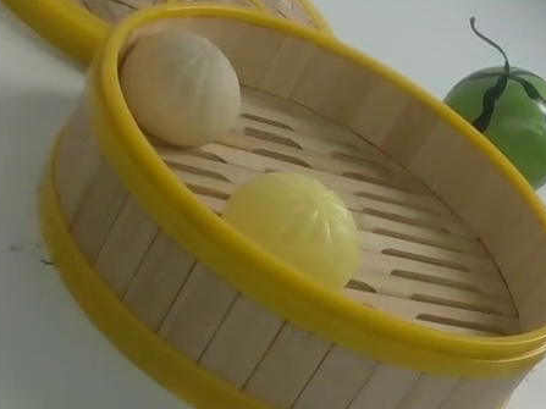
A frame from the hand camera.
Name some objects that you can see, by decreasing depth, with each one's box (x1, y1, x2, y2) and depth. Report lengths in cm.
- beige ball: [120, 29, 242, 148]; 44.6 cm
- yellow ball: [222, 172, 360, 289]; 39.5 cm

